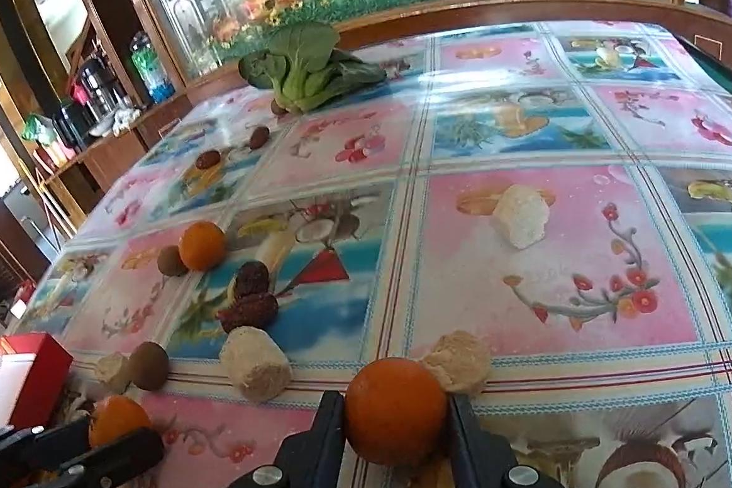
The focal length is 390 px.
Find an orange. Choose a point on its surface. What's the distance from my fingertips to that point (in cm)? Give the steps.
Where the fingertips would meet: at (398, 409), depth ≈ 12.9 cm
Orange: at (393, 403), depth ≈ 10.7 cm
Ahead = object depth - fingertip depth = 10.7 - 12.9 = -2.2 cm
Right of the fingertips ≈ -0.1 cm
Down from the fingertips ≈ -0.8 cm
Straight-line distance = √(ahead² + right² + down²) = √((-2.2)² + (-0.1)² + (-0.8)²) = 2.3 cm
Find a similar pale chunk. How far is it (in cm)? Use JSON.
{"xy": [254, 363], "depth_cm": 14.1}
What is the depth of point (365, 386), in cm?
11.2
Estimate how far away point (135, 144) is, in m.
1.136
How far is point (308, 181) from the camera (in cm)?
26.6
